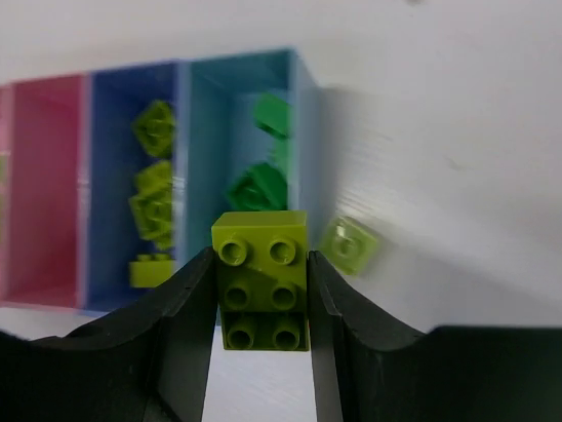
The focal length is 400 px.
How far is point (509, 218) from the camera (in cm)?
25.5
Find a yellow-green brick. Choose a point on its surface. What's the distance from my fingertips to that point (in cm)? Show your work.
Where the fingertips would meet: at (263, 258), depth ≈ 14.9 cm
Yellow-green brick: at (262, 247), depth ≈ 13.0 cm
Forward = object depth − fingertip depth = 13.0 − 14.9 = -1.9 cm
Right of the fingertips ≈ 0.0 cm
Down from the fingertips ≈ -0.6 cm
Total distance = √(forward² + right² + down²) = √((-1.9)² + 0.0² + (-0.6)²) = 2.0 cm
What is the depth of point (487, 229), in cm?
25.9
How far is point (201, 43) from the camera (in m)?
0.330
